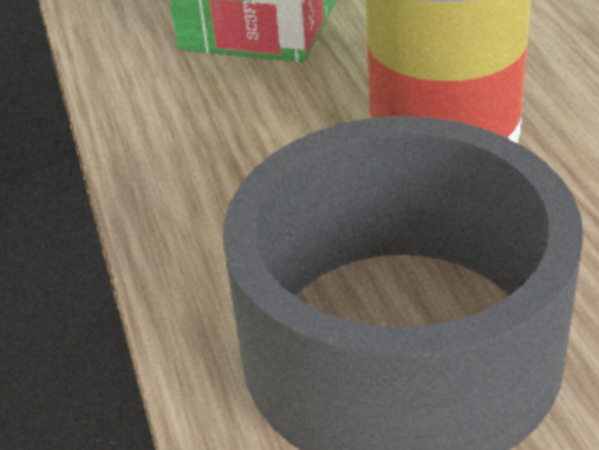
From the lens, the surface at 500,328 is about 0.241 m away.
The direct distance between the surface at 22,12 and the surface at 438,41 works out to 0.653 m.
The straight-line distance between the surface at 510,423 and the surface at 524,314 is 0.037 m.
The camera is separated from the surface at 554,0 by 0.444 m.
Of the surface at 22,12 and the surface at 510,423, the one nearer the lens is the surface at 510,423.
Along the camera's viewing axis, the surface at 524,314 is 0.244 m out.
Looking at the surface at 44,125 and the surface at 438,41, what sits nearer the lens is the surface at 438,41.
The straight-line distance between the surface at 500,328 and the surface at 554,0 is 0.243 m.
